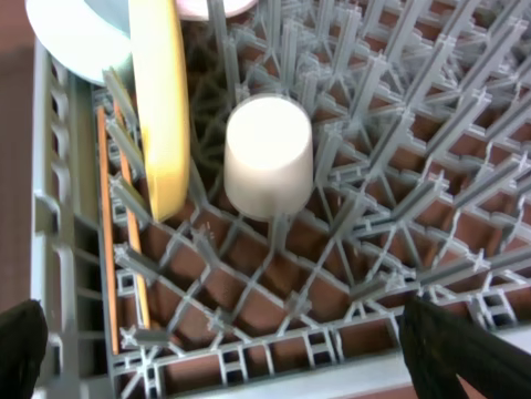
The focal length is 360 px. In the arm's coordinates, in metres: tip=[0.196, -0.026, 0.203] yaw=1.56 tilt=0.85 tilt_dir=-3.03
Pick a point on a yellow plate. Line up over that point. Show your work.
Yellow plate: at (160, 100)
Where the gripper would land: (251, 347)
Offset right in the image ≈ -0.035 m
Offset up in the image ≈ 0.114 m
Image right, in the arm's axes = (cos(yaw), sin(yaw)) = (cos(1.56), sin(1.56)) = (0.011, 1.000)
Image up, in the arm's axes = (-sin(yaw), cos(yaw)) = (-1.000, 0.011)
Move = offset right × image right + offset up × image up = -0.035 × (0.011, 1.000) + 0.114 × (-1.000, 0.011) = (-0.114, -0.034) m
New position = tip + move = (0.196, -0.026) + (-0.114, -0.034) = (0.082, -0.060) m
Length of the move = √((-0.114)² + (-0.034)²) = 0.119 m
Already lined up (within 0.02 m)? 0.119 ≥ 0.02, so no
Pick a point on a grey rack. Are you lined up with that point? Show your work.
Grey rack: at (330, 331)
Where the gripper would land: (251, 347)
Offset right in the image ≈ 0.062 m
Offset up in the image ≈ 0.012 m
Image right, in the arm's axes = (cos(yaw), sin(yaw)) = (cos(1.56), sin(1.56)) = (0.011, 1.000)
Image up, in the arm's axes = (-sin(yaw), cos(yaw)) = (-1.000, 0.011)
Move = offset right × image right + offset up × image up = 0.062 × (0.011, 1.000) + 0.012 × (-1.000, 0.011) = (-0.011, 0.062) m
New position = tip + move = (0.196, -0.026) + (-0.011, 0.062) = (0.185, 0.036) m
Length of the move = √((-0.011)² + 0.062²) = 0.063 m
Lined up (within 0.02 m)? 0.063 ≥ 0.02, so no
